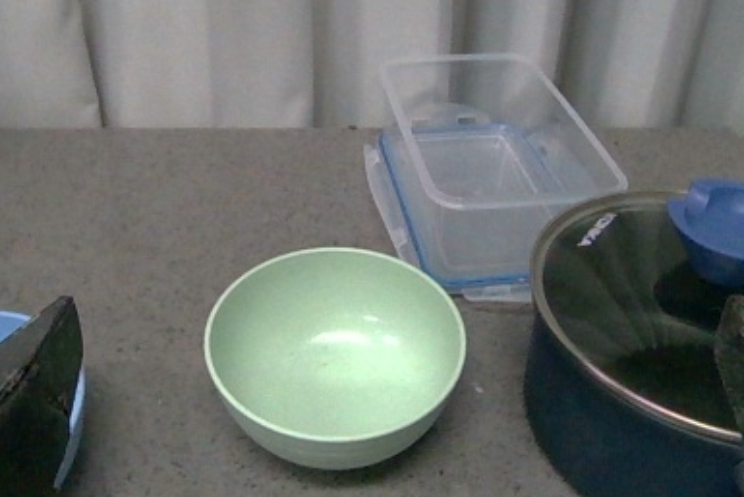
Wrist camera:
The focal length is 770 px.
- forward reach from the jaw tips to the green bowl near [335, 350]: 0.25 meters
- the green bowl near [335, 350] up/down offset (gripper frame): down 0.26 meters
